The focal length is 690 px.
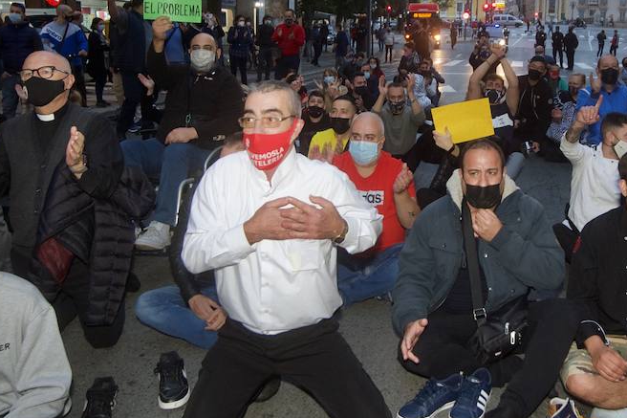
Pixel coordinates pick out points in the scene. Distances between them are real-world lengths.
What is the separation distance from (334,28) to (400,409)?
52.3 metres

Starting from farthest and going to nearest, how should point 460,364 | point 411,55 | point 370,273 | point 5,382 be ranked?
point 411,55 → point 370,273 → point 460,364 → point 5,382

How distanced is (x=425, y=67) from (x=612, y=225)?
14.0 meters

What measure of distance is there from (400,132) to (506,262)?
14.6ft

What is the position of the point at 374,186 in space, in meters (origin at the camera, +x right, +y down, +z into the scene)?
(0.51, -0.19, 5.56)

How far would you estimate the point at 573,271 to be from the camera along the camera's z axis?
146 inches

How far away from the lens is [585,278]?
368cm

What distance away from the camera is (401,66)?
49.0 feet

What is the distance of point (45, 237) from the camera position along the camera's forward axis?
14.5 feet

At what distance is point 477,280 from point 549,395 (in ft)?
2.66

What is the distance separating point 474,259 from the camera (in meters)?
3.83

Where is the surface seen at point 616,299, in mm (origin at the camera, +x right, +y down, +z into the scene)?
(1651, 493, 3607)

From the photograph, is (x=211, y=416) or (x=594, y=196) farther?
(x=594, y=196)

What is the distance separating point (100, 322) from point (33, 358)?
1.41 meters

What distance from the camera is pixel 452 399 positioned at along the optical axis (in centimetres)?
375

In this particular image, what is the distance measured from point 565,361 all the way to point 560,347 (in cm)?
14

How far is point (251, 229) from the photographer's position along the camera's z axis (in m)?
3.24

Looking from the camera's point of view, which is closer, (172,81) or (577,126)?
(577,126)

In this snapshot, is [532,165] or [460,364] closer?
[460,364]

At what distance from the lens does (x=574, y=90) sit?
11.1 metres

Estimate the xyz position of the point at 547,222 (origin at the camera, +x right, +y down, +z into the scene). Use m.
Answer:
(1.38, 0.08, 3.93)

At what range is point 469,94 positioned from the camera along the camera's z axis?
8.27 m

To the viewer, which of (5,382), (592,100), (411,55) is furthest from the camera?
(411,55)
